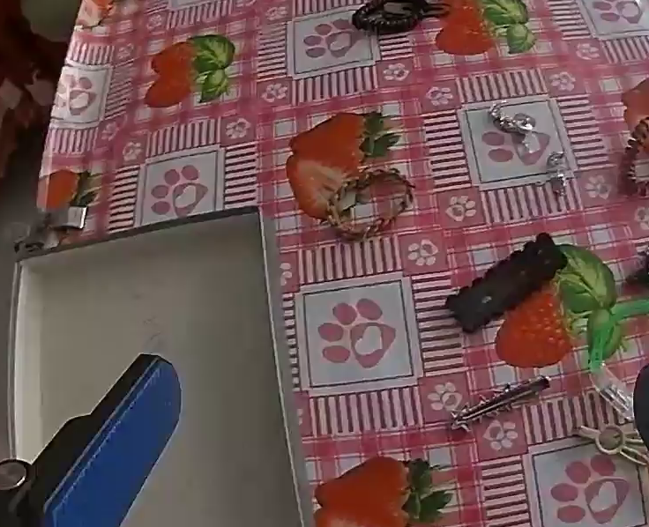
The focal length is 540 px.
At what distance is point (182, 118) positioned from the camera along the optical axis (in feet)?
1.426

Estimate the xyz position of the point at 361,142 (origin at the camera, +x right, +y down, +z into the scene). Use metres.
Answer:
(0.027, -0.088, 0.391)

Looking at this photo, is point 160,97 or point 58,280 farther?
point 160,97

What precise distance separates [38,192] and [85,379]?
178 millimetres

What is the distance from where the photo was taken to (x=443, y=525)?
29.6cm

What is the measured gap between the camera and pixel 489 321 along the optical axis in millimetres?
329

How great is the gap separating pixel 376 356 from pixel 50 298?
262 millimetres

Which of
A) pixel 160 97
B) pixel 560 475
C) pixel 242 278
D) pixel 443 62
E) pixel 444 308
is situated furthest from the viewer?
pixel 160 97

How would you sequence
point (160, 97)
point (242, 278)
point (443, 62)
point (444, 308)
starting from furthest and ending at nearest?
point (160, 97) > point (443, 62) > point (242, 278) > point (444, 308)

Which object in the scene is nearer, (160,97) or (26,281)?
(26,281)

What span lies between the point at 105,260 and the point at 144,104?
151mm

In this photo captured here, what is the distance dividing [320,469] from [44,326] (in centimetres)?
24.2

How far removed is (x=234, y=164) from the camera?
409mm

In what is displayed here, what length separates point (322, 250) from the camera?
370mm

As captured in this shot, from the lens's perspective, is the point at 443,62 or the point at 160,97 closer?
the point at 443,62

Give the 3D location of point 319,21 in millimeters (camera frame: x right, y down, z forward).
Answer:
(-8, -209, 441)

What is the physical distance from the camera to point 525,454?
0.299m

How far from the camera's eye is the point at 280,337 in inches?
12.88

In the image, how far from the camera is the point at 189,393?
35.0cm

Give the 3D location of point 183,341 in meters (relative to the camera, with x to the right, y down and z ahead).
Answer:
(-0.096, 0.054, 0.362)

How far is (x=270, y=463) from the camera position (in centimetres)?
32.5

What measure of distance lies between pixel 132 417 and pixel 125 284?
1.017 feet

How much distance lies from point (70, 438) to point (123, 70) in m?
0.469
